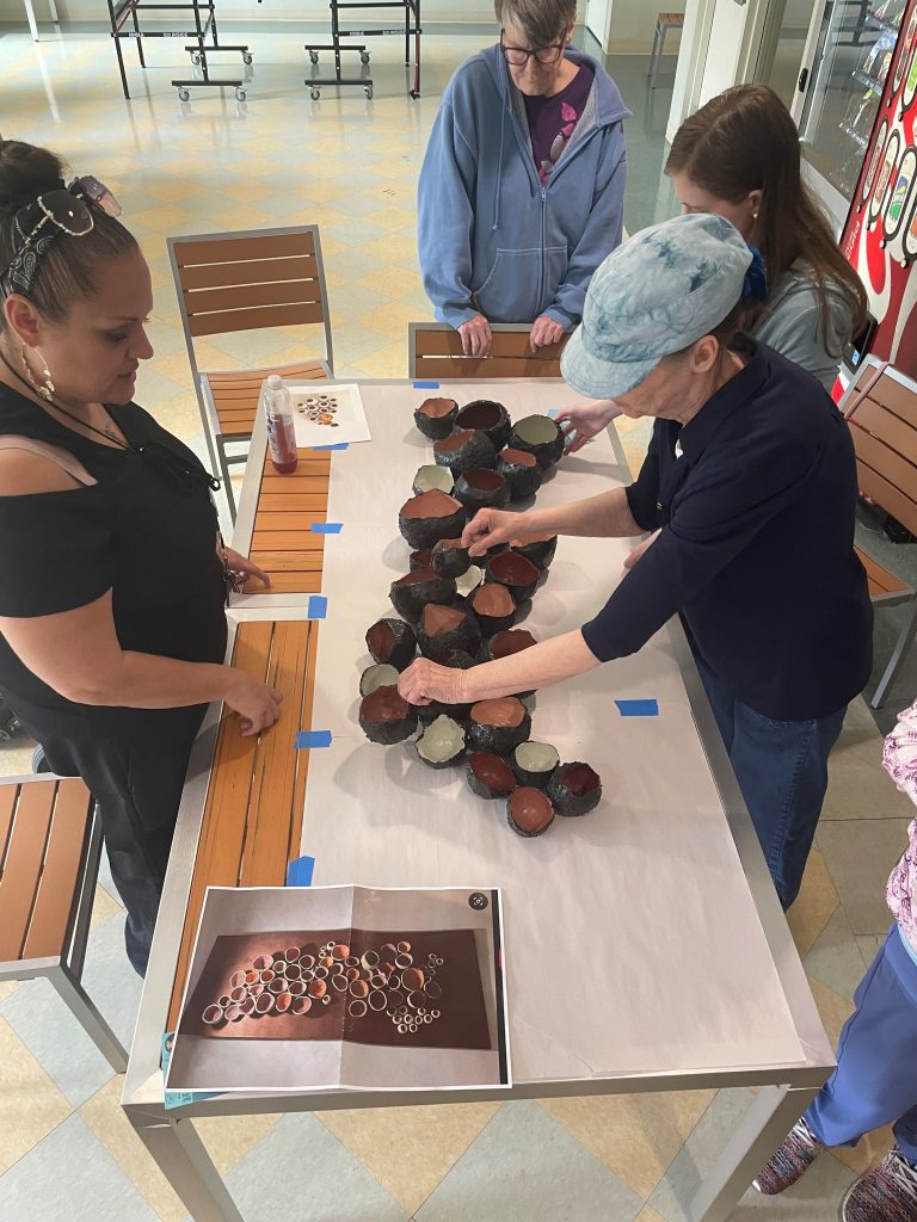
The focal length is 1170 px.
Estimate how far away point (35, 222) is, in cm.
148.9
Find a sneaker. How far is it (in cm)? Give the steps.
Location: (788, 1160)
Endpoints: (763, 1191), (812, 1131)
Size in pixels = √((812 - 763)² + (1191 - 1131)²) = 77 px
Physical size ≈ 13.8 cm
Distance = focal length · physical size / size in pixels = 1170 · 13.8 / 77 = 209.7 cm
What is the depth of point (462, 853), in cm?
174.0
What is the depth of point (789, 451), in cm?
161.9
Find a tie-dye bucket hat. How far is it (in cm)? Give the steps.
Location: (656, 301)
Endpoints: (567, 384), (731, 224)
Size in pixels = √((731 - 567)² + (384 - 224)²) = 229 px
Physical size ≈ 30.4 cm
Distance = focal length · physical size / size in pixels = 1170 · 30.4 / 229 = 155.3 cm
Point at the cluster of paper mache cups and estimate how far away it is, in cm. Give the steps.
Location: (473, 615)
Endpoints: (451, 399), (521, 834)
Size in pixels = √((521 - 451)² + (834 - 399)²) = 441 px
Physical size ≈ 76.8 cm
Distance = focal length · physical size / size in pixels = 1170 · 76.8 / 441 = 203.8 cm
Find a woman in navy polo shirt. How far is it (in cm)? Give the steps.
Location: (713, 523)
Endpoints: (659, 224), (786, 905)
Size in pixels = √((786 - 659)² + (905 - 224)²) = 693 px
Physical size ≈ 101.4 cm
Distance = focal length · physical size / size in pixels = 1170 · 101.4 / 693 = 171.2 cm
